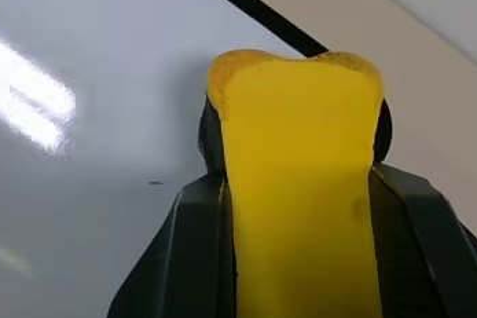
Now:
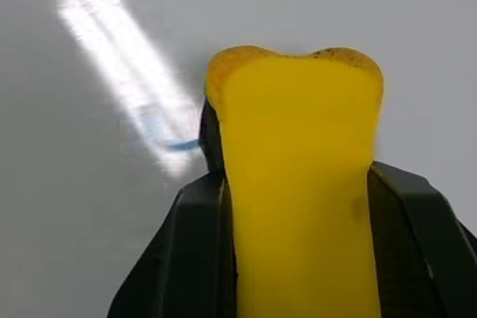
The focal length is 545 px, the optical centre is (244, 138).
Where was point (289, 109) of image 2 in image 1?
moved
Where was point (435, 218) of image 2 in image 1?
on the gripper
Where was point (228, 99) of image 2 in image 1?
moved
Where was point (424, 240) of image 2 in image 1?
on the gripper
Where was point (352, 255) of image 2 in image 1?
moved
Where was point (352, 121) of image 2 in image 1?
moved
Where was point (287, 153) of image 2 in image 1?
moved
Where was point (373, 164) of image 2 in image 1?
on the gripper
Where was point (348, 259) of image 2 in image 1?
moved
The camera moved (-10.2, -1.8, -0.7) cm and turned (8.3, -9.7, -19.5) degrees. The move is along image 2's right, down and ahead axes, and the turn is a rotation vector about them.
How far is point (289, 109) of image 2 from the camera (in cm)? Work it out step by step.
In image 1: it moved, so can't triangulate
Depth by eye ≈ 9.6 cm
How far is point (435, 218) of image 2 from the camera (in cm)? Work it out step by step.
In image 1: it moves with the camera, so can't triangulate
Depth by eye ≈ 7.4 cm
